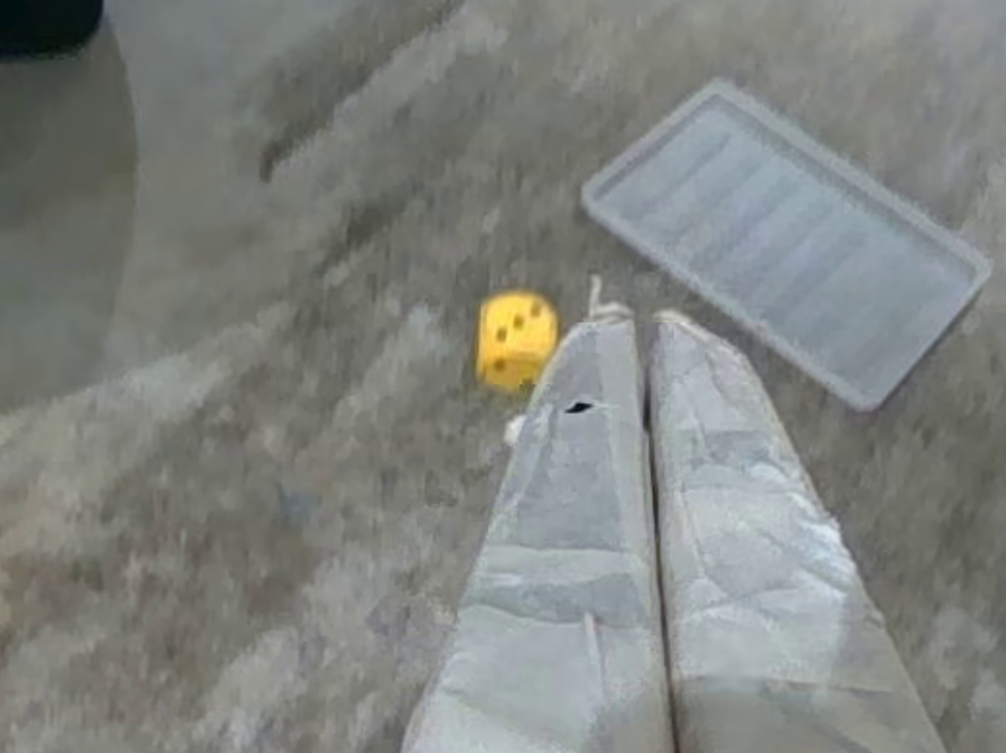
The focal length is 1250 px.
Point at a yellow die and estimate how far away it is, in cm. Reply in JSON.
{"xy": [514, 319], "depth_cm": 80.4}
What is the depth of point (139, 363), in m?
0.818
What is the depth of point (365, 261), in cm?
88.1
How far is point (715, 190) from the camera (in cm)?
94.8
